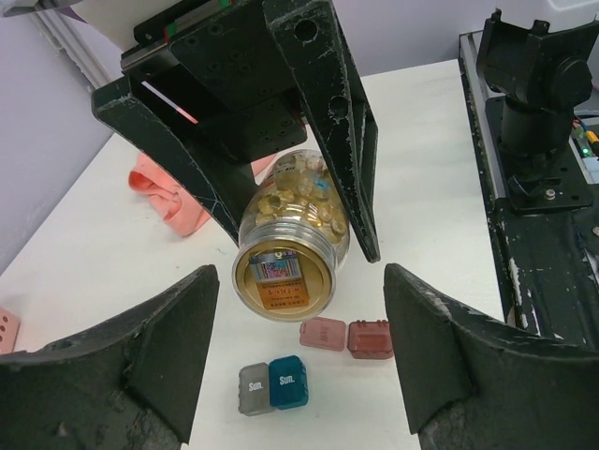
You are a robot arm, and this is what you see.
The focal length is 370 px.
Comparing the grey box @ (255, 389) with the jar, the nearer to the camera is the jar.
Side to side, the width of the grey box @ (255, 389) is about 3 cm.
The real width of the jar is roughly 5 cm.
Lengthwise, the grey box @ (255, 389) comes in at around 4 cm.
